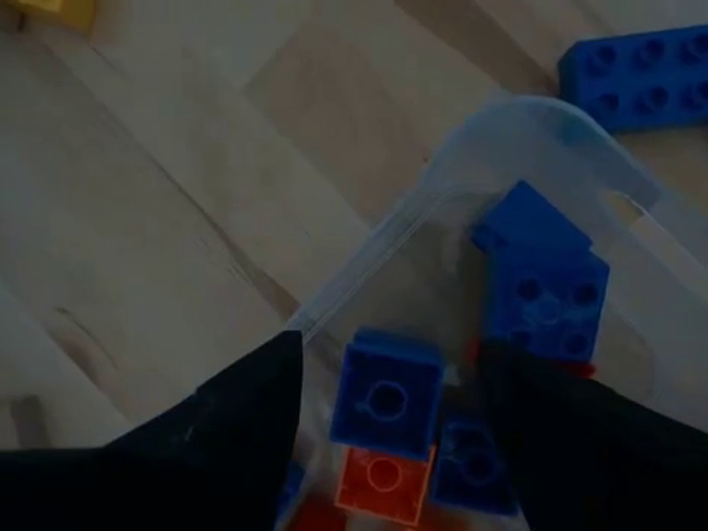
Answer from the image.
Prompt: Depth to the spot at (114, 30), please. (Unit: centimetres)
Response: 20.5

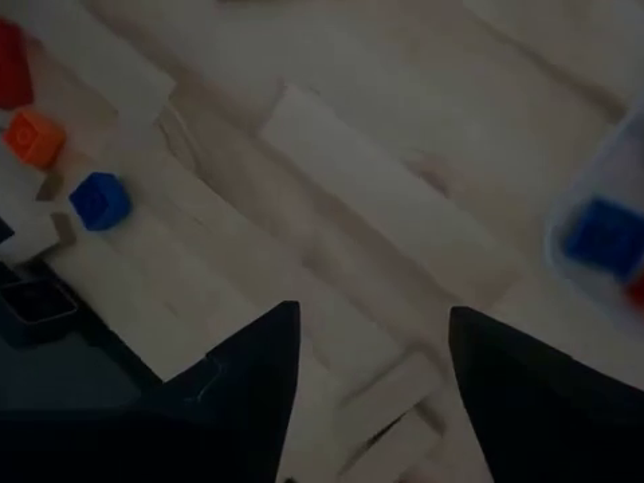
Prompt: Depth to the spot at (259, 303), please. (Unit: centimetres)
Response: 31.0

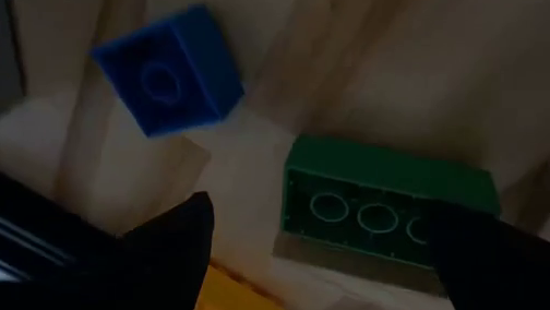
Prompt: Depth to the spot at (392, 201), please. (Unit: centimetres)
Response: 11.1

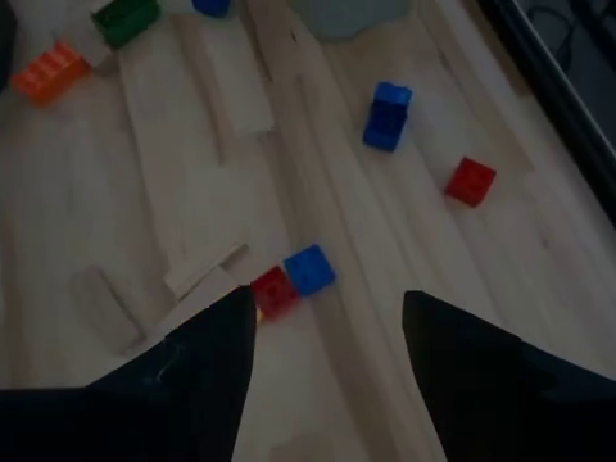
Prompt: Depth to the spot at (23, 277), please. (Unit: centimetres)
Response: 35.3

